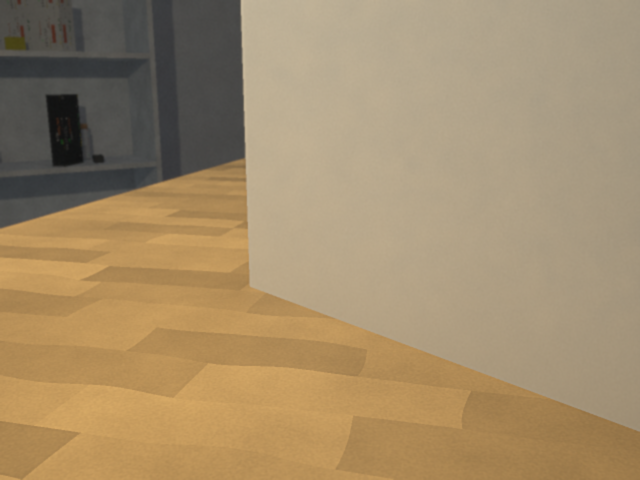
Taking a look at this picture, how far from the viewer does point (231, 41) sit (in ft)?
8.169

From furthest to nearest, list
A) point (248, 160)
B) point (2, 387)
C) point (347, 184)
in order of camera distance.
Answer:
point (248, 160) → point (347, 184) → point (2, 387)

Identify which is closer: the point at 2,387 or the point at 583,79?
the point at 583,79

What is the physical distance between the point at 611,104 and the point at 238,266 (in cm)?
17.7

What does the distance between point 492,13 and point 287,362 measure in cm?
10.5

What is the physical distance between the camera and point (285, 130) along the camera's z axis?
8.73 inches

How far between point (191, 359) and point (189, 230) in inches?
6.86

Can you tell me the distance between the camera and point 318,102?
207 mm

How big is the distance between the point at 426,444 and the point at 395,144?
0.084 m

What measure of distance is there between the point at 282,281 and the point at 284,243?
15 mm

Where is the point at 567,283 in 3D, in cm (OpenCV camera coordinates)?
(5.8, 1.0, 15.3)

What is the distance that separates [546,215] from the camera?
154mm

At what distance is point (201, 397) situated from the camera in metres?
0.163

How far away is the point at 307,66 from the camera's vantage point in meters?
0.208

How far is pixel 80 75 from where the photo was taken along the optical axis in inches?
79.00

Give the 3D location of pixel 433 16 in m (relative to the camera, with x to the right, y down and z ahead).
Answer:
(0.029, -0.058, 0.169)

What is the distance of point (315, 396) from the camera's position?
6.42 inches

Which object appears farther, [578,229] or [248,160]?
[248,160]

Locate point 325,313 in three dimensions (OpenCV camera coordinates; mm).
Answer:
(2, 25, 221)

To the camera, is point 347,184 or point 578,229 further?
point 347,184

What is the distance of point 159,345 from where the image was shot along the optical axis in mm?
196

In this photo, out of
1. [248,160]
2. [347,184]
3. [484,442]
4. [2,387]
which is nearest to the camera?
[484,442]
